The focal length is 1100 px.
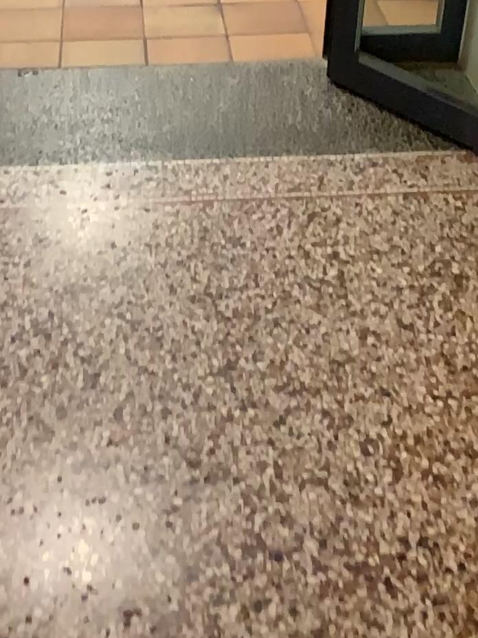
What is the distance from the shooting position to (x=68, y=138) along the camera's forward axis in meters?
2.76

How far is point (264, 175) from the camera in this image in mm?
2646

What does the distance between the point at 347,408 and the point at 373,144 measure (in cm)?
96

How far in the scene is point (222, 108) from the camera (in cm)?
290

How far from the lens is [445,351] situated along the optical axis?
2166 mm

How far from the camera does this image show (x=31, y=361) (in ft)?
6.92

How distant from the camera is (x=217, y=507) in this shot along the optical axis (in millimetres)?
1843

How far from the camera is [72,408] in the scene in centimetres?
202

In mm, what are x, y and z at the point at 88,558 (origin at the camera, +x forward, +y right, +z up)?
(1754, -235, -369)

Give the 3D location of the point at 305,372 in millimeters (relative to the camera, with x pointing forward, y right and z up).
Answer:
(2108, 125, -98)

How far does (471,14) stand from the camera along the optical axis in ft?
9.44

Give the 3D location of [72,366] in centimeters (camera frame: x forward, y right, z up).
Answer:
(210, -32, -9)

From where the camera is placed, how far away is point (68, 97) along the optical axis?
2.92 m
